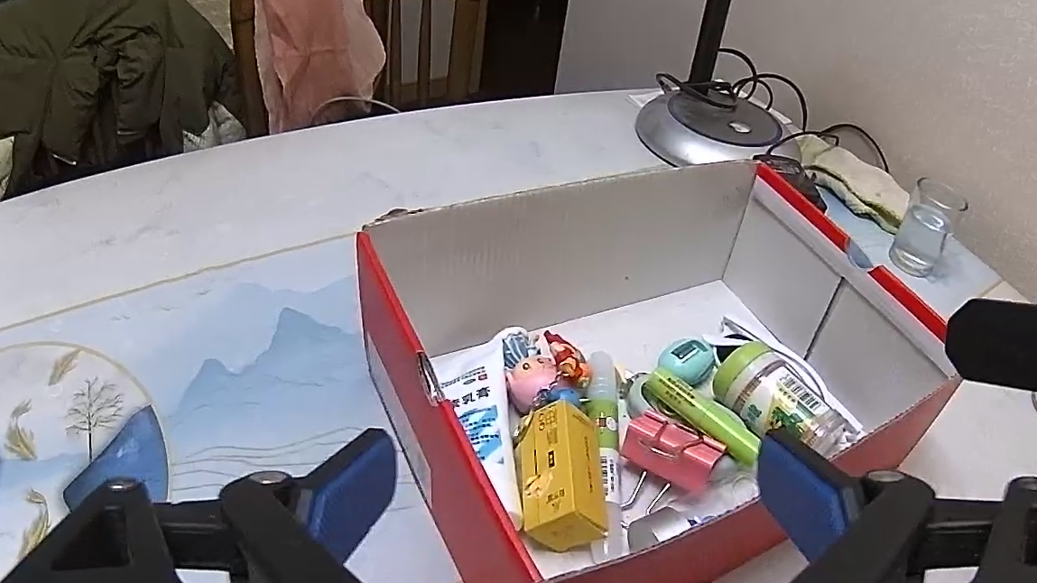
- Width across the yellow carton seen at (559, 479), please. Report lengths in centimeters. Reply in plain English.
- That'd be about 4.4 centimetres.
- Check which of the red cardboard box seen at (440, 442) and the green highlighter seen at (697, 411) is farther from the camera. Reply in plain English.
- The farther one is the green highlighter.
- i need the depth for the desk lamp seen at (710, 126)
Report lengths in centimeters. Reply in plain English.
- 68.3 centimetres from the camera.
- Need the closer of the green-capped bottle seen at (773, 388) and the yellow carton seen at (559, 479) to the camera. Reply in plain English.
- Going with the yellow carton.
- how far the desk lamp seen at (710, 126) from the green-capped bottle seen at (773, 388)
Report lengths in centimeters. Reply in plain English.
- That's roughly 37.0 centimetres.
